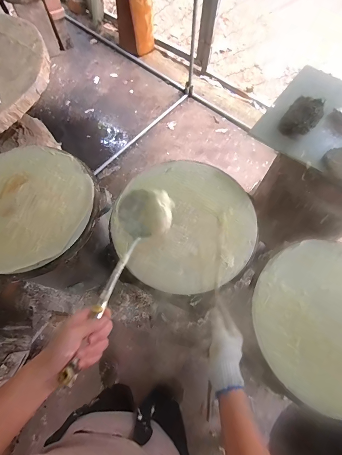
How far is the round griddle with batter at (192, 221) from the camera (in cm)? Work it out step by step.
Opposite edges: (109, 227), (257, 227)
Physical size ~ 40.1 cm
Size in the image = 257 - 109 = 148 px
Focal length ~ 260 px
Depth = focal length * physical size / size in the image = 260 * 40.1 / 148 = 70.4 cm
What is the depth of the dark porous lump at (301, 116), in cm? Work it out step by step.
Opposite edges: (316, 98), (287, 136)
Physical size ~ 12.8 cm
Size in the image = sqrt((316 - 287)**2 + (136 - 98)**2) = 48 px
Depth = focal length * physical size / size in the image = 260 * 12.8 / 48 = 69.3 cm
